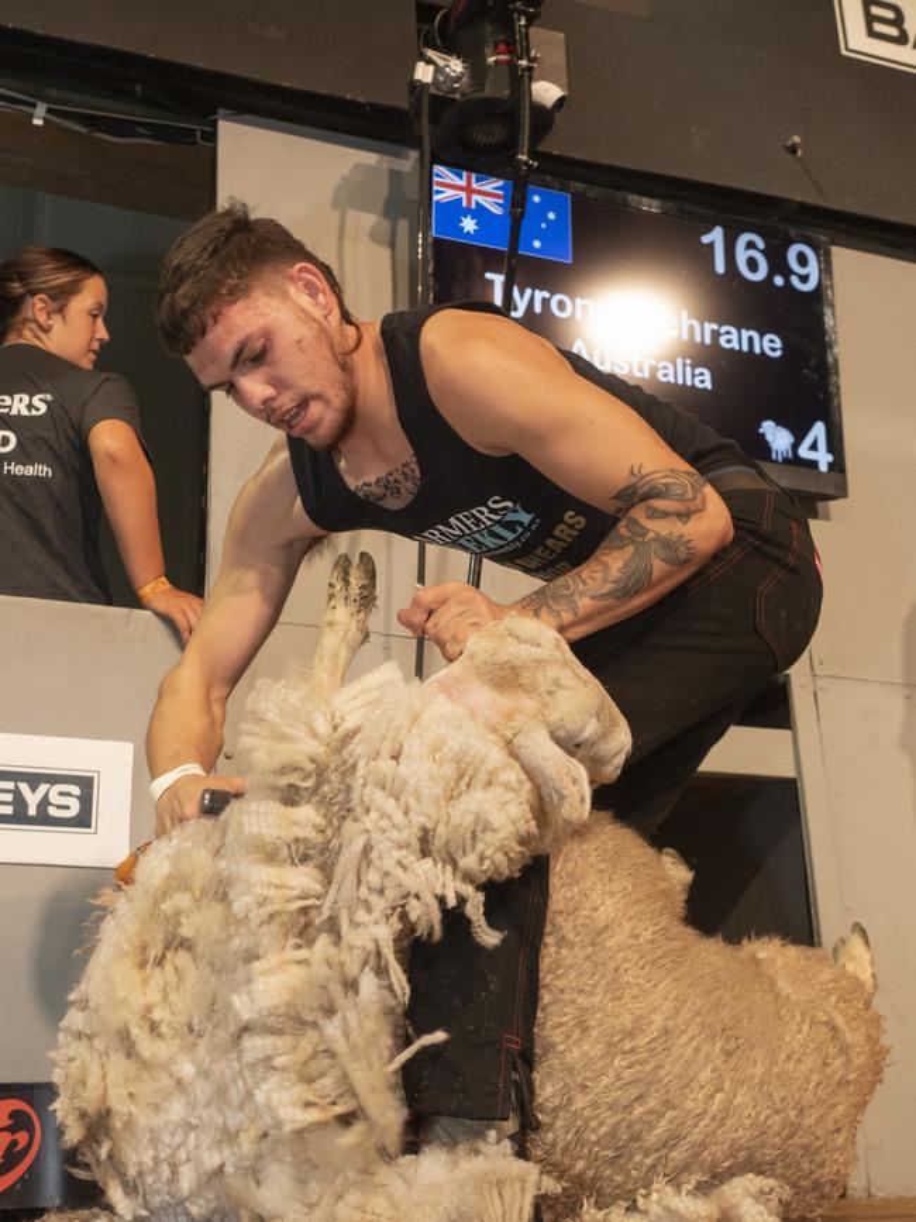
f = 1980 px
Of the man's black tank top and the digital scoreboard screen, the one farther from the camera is the digital scoreboard screen.
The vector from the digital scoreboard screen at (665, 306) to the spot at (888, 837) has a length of 1.10m.
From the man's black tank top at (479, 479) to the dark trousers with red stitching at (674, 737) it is 0.40m.
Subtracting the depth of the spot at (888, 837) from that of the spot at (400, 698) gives -1.81m.
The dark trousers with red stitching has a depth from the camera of 2.39m.
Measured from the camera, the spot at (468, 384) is 2.36m away.
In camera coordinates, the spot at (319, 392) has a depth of 2.50m.
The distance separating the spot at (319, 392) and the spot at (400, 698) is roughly 0.70m.
